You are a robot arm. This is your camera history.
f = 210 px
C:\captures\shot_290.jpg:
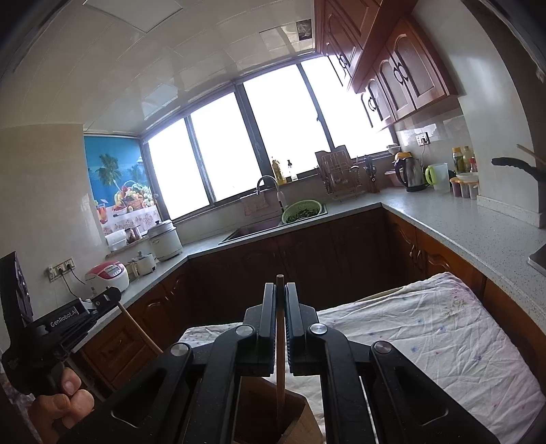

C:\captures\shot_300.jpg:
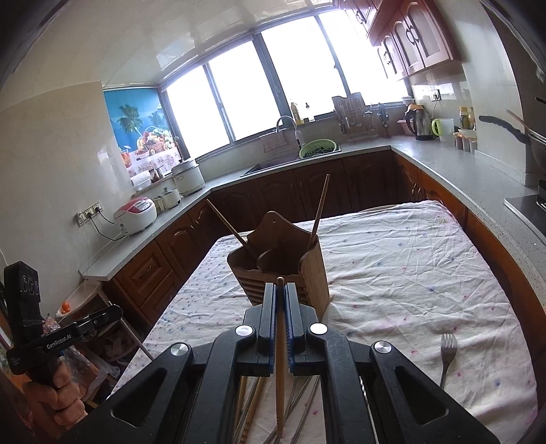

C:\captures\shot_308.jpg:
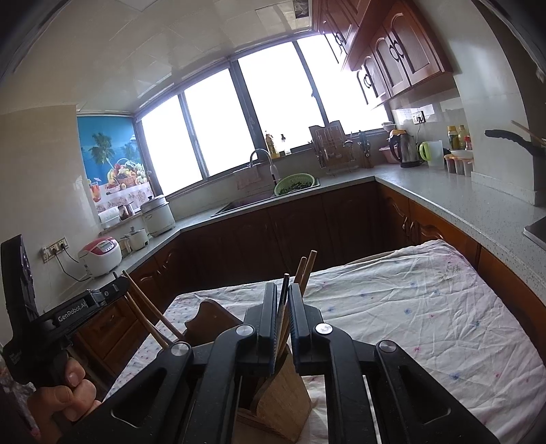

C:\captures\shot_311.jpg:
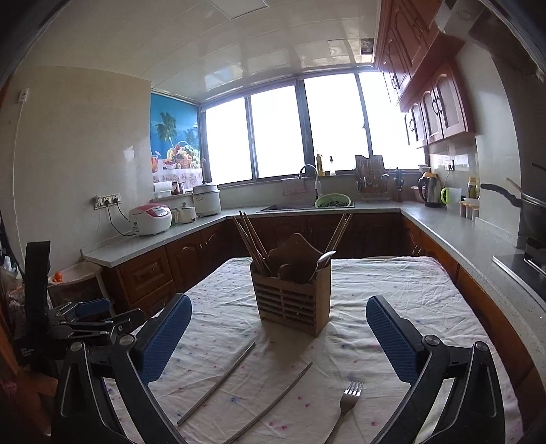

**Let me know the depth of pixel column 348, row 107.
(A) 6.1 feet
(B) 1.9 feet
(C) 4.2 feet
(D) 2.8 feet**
(A) 6.1 feet

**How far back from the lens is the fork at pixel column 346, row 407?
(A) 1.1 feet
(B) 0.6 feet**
(B) 0.6 feet

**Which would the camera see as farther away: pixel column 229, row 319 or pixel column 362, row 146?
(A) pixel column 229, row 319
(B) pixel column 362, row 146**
(B) pixel column 362, row 146

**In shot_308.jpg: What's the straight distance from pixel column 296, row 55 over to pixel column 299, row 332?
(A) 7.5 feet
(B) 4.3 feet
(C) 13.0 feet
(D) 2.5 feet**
(A) 7.5 feet

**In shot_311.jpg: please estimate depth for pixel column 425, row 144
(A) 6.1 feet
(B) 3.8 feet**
(B) 3.8 feet

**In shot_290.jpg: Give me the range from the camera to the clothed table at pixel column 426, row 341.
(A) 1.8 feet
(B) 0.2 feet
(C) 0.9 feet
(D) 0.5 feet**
(C) 0.9 feet

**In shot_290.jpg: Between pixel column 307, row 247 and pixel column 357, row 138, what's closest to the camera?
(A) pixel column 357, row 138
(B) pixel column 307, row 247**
(B) pixel column 307, row 247

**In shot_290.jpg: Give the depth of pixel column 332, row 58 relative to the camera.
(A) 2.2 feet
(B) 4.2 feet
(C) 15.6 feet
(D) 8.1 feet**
(B) 4.2 feet

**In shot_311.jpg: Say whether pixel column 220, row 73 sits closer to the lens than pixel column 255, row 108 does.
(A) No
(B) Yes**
(B) Yes

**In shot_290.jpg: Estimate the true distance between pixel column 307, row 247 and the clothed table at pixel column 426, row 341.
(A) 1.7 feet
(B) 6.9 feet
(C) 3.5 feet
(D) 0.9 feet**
(C) 3.5 feet

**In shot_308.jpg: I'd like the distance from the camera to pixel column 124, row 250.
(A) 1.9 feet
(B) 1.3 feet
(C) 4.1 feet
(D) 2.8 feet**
(C) 4.1 feet

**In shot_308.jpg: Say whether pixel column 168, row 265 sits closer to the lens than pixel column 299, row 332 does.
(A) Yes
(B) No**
(B) No

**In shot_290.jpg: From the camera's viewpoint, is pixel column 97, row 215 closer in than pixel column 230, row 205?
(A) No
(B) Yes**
(B) Yes

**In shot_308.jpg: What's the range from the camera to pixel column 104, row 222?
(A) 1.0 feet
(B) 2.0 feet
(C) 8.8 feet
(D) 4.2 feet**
(D) 4.2 feet

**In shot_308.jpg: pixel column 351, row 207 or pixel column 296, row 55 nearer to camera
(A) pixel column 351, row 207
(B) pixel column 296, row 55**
(A) pixel column 351, row 207

